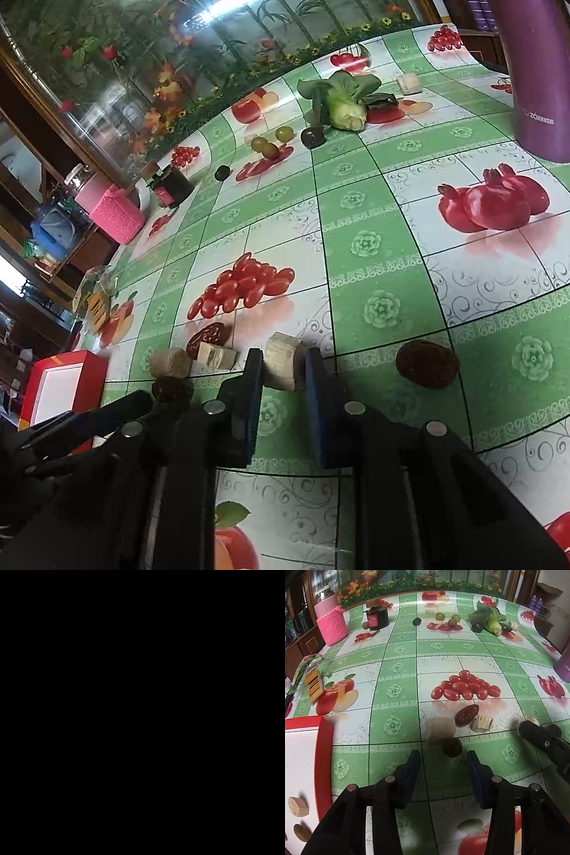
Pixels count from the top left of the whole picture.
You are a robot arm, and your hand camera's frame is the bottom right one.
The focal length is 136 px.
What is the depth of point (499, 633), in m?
0.267
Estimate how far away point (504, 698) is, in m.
0.171
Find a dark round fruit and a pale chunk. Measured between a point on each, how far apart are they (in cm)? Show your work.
Dark round fruit: pixel (452, 747), depth: about 12.6 cm
Pale chunk: pixel (482, 723), depth: about 12.8 cm
Difference across the image: about 3.7 cm
Depth difference = 12.8 - 12.6 = 0.2 cm
Distance = sqrt(difference across the image^2 + depth difference^2) = sqrt(3.7^2 + 0.2^2) = 3.7 cm
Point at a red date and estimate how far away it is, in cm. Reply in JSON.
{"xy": [466, 712], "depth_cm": 13.8}
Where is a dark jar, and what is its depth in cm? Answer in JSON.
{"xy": [378, 617], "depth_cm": 23.4}
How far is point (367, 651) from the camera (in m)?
0.210
